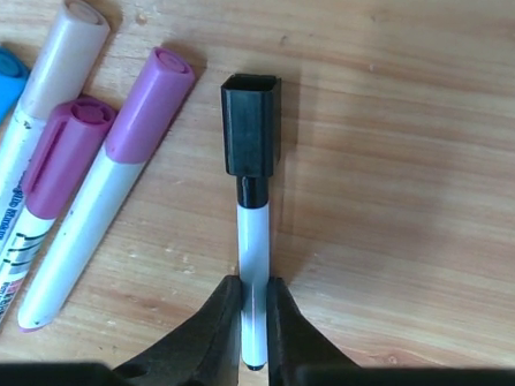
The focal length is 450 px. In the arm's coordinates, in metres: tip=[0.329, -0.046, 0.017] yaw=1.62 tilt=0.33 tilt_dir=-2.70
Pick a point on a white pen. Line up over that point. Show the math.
White pen: pixel (252, 244)
Spot straight below the gripper: (256, 282)
Offset right in the image ≈ 0.001 m
Offset up in the image ≈ 0.022 m
Image right, in the arm's axes = (cos(yaw), sin(yaw)) = (cos(1.62), sin(1.62)) = (-0.049, 0.999)
Image up, in the arm's axes = (-sin(yaw), cos(yaw)) = (-0.999, -0.049)
Move = offset right × image right + offset up × image up = 0.001 × (-0.049, 0.999) + 0.022 × (-0.999, -0.049) = (-0.022, 0.000) m
New position = tip + move = (0.329, -0.046) + (-0.022, 0.000) = (0.307, -0.046) m
Length of the move = √((-0.022)² + 0.000²) = 0.022 m
Lined up before the move (within 0.02 m)? 0.022 ≥ 0.02, so no
